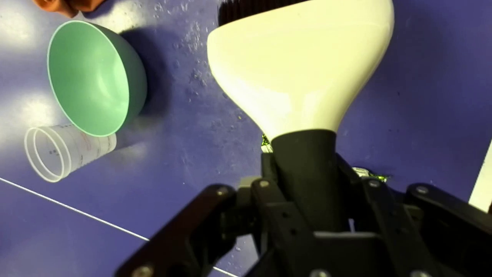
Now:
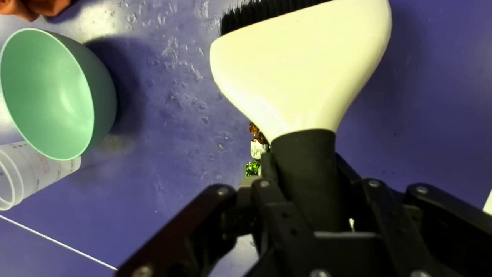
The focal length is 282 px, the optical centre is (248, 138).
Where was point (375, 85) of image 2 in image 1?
hidden
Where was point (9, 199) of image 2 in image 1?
[58, 173]
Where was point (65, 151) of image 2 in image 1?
[102, 128]
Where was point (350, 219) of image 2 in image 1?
moved
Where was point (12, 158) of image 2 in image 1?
[61, 135]
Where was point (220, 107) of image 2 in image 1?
hidden
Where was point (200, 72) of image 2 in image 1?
hidden
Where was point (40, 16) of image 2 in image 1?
[80, 12]
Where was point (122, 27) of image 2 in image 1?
[150, 16]
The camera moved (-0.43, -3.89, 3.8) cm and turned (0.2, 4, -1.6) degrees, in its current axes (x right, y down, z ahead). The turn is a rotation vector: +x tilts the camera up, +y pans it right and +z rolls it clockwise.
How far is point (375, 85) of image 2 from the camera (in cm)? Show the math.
Match in image 1: hidden, so can't triangulate
Estimated depth ≈ 28.5 cm
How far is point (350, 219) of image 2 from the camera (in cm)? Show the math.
Match in image 1: it moved, so can't triangulate
Estimated depth ≈ 13.2 cm
